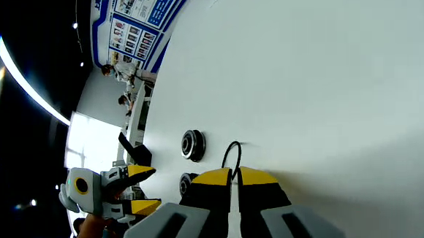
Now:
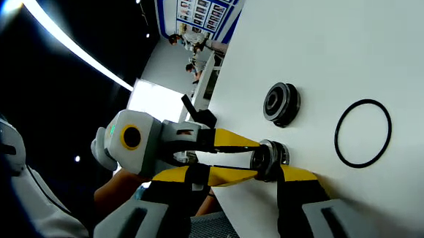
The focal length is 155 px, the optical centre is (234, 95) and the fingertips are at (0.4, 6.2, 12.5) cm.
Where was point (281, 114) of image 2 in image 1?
[192, 154]
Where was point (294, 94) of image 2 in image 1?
[200, 138]
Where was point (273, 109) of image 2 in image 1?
[186, 151]
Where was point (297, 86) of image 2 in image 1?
[203, 131]
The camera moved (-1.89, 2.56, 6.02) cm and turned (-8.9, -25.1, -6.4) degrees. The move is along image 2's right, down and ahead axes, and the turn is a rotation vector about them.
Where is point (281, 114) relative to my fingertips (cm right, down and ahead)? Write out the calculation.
In image 1: (192, 154)
Lens distortion: too large to triangulate
Estimated depth ≈ 13.8 cm
Right of the camera ≈ 4.4 cm
Down from the camera ≈ 1.8 cm
Offset = (right, down, depth) − fingertips = (4.4, 1.8, 13.8) − (0.4, 6.2, 12.5) = (4.0, -4.4, 1.3) cm
Between the fingers? no
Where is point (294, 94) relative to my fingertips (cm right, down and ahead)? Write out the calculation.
In image 1: (200, 138)
Lens distortion: too large to triangulate
Estimated depth ≈ 13.9 cm
Right of the camera ≈ 5.7 cm
Down from the camera ≈ -0.1 cm
Offset = (right, down, depth) − fingertips = (5.7, -0.1, 13.9) − (0.4, 6.2, 12.5) = (5.3, -6.3, 1.4) cm
Between the fingers? no
